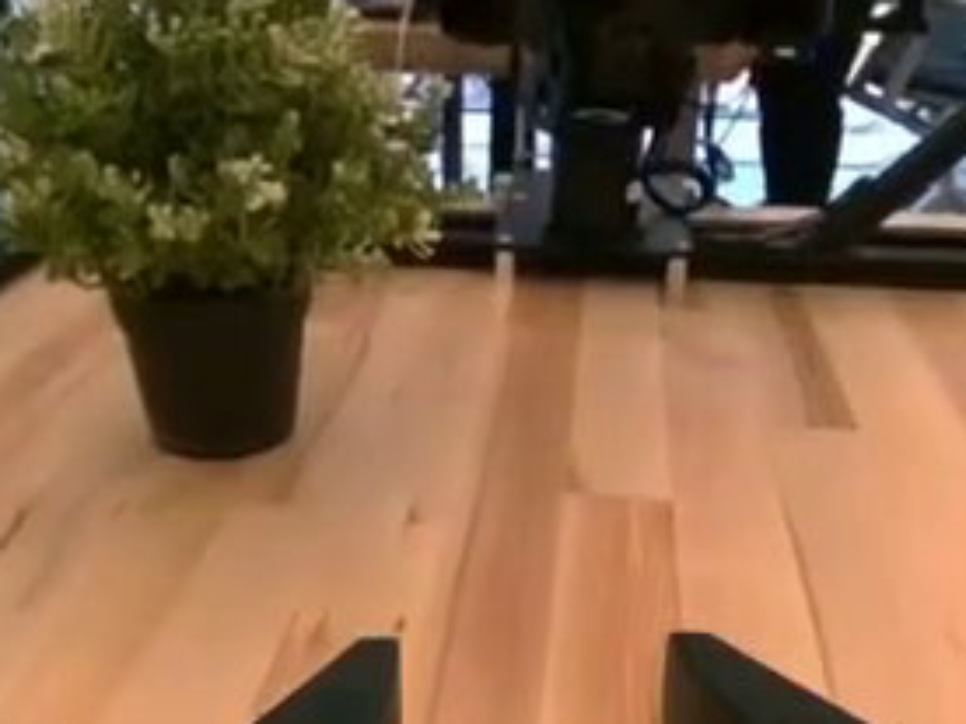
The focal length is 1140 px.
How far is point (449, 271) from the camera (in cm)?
72.6
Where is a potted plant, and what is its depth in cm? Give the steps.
Position in the image: (201, 148)
Edge pixels: (45, 271), (351, 21)
Span in the image = √((351 − 45)² + (271 − 21)²) = 395 px
Physical span ≈ 14.0 cm
Depth = focal length × physical span / span in the image = 1140 × 14.0 / 395 = 40.4 cm
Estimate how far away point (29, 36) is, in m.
0.40
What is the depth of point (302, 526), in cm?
44.5
